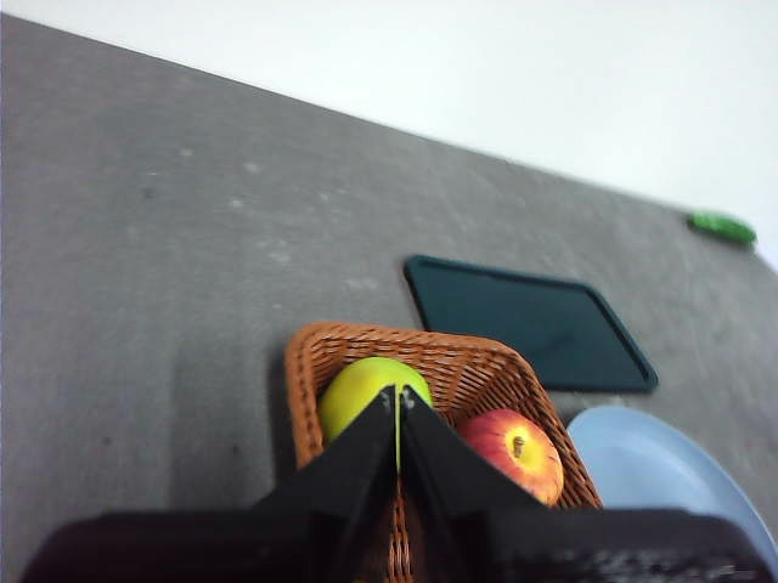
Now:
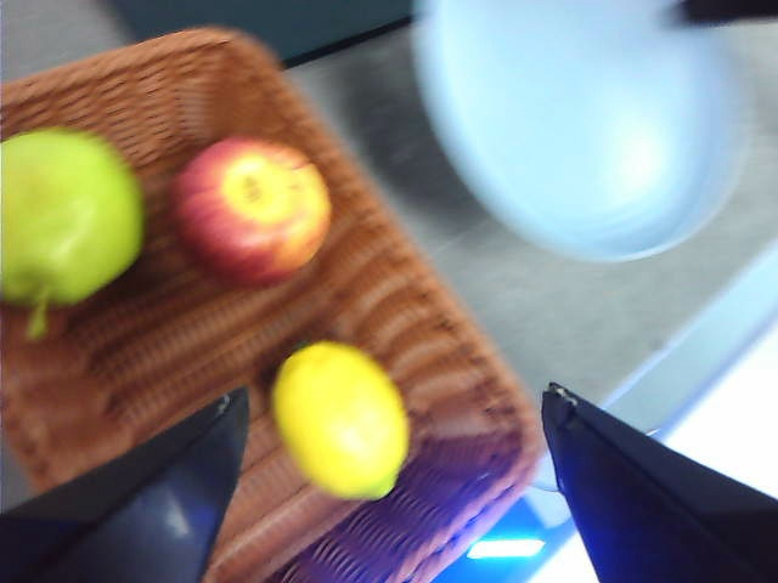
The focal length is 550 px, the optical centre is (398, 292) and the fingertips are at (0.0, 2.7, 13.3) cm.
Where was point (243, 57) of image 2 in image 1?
[521, 367]
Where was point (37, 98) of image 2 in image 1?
[391, 342]
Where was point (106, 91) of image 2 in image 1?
[426, 354]
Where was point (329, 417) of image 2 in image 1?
out of view
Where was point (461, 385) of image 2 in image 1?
out of view
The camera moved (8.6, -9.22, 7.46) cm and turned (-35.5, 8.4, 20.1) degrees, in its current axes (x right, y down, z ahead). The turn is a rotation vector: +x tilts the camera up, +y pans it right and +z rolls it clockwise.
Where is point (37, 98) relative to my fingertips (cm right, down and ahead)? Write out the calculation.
In image 1: (391, 342)
Lens distortion: small
With the camera's turn undone = (391, 342) rotated by (35.5, -8.4, -20.1) degrees = (254, -8)
Shift in x = 254 - 37 = 217 px
Pixels from centre = 254 - 398 = -144 px
Depth = (focal length * move right - pixels from centre * move ahead) / shift = (550 * 8.6 - (-144) * 7.46) / 217 = (4730 - (-1074.24)) / 217 = 5804.24 / 217 = 26.7 cm
Right of the camera = (x - centre x) * depth / focal length = (37 - 398) * 26.7 / 550 = -17.5 cm
Down from the camera = (y - centre y) * depth / focal length = (98 - 292) * 26.7 / 550 = -9.4 cm
Offset = (right, down, depth) - fingertips = (-17.5, -9.4, 26.7) - (0.0, 2.7, 13.3) = (-17.5, -12.1, 13.4) cm
Between the fingers? no
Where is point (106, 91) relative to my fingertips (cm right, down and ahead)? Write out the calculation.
In image 1: (426, 354)
Lens distortion: small
With the camera's turn undone = (426, 354) rotated by (35.5, -8.4, -20.1) degrees = (298, -7)
Shift in x = 298 - 106 = 192 px
Pixels from centre = 298 - 398 = -100 px
Depth = (focal length * move right - pixels from centre * move ahead) / shift = (550 * 8.6 - (-100) * 7.46) / 192 = (4730 - (-746)) / 192 = 5476 / 192 = 28.5 cm
Right of the camera ~ -15.0 cm
Down from the camera ~ -10.3 cm
Offset = (right, down, depth) - fingertips = (-15.0, -10.3, 28.5) - (0.0, 2.7, 13.3) = (-15.0, -13.0, 15.2) cm
Between the fingers? no
